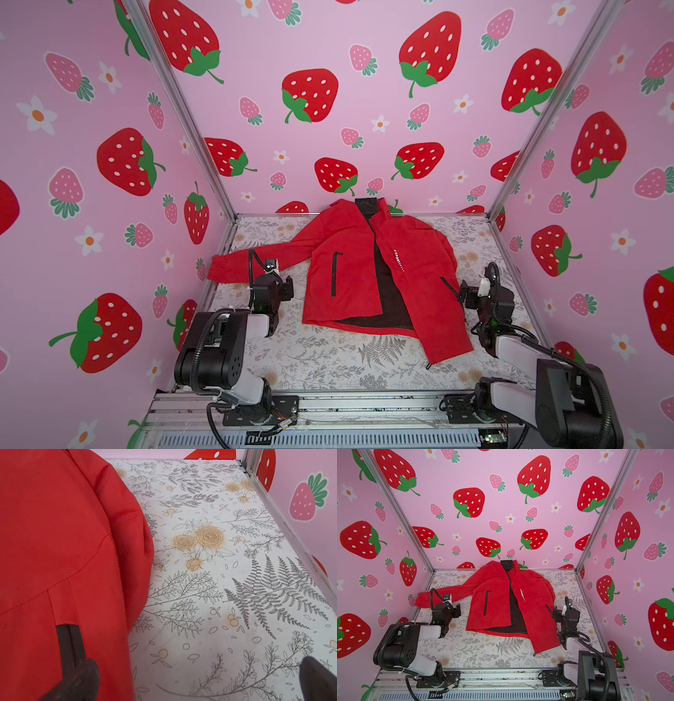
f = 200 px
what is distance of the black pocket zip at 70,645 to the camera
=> It's 159 mm away.
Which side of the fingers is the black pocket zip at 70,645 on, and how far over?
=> About 101 mm to the left, I think.
